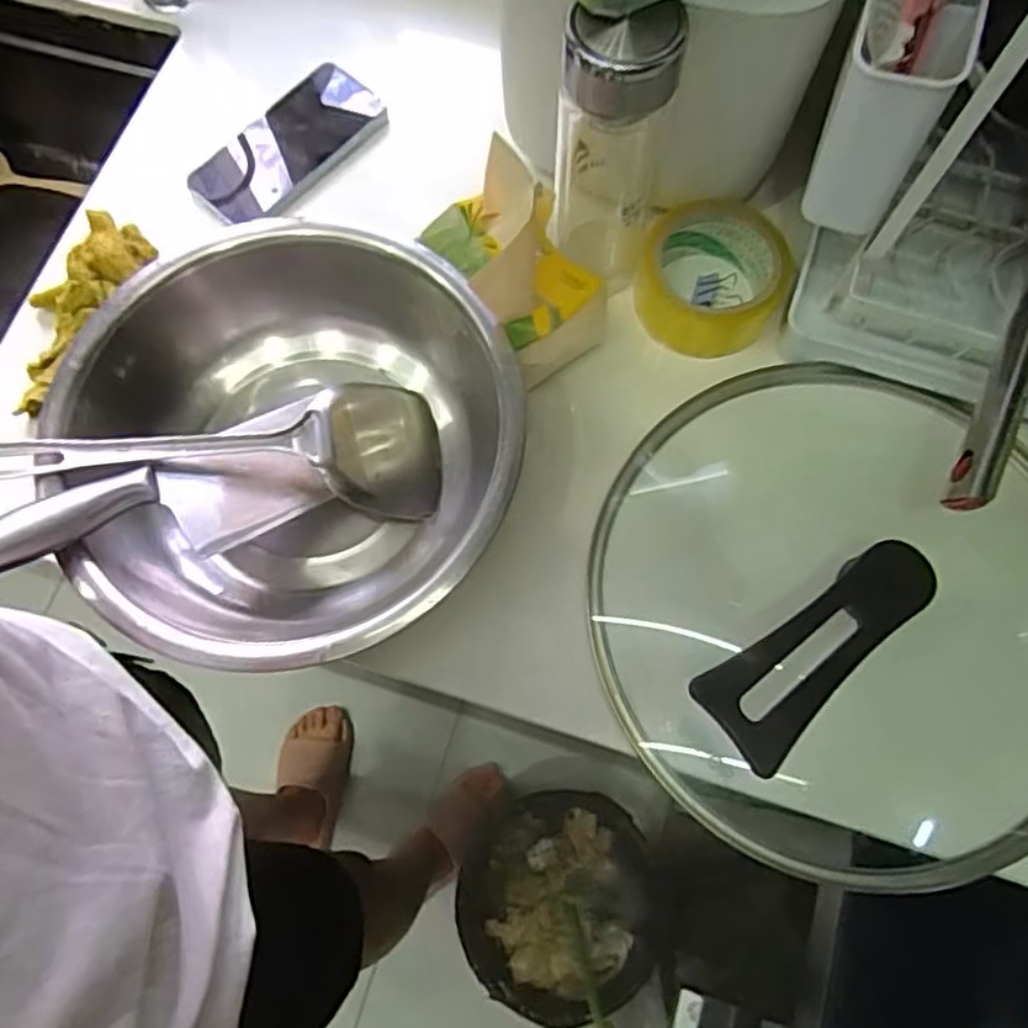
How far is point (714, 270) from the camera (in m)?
0.51
